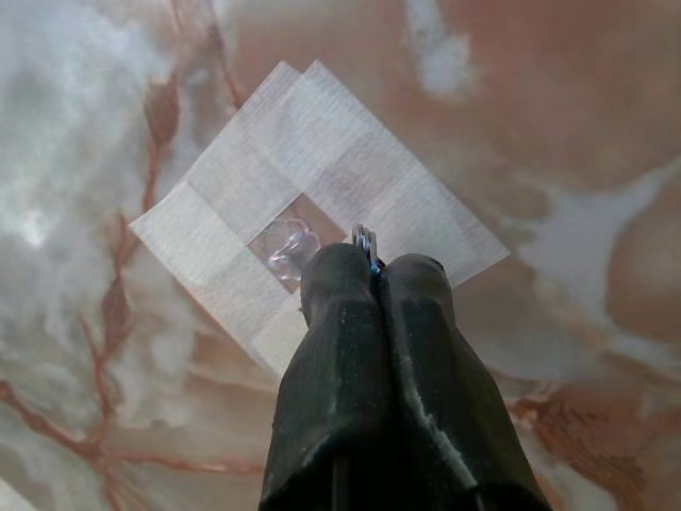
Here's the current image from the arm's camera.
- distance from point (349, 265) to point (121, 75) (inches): 4.6
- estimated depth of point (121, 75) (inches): 5.9
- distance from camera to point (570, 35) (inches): 4.5
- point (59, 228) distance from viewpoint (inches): 7.1
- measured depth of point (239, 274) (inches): 6.5
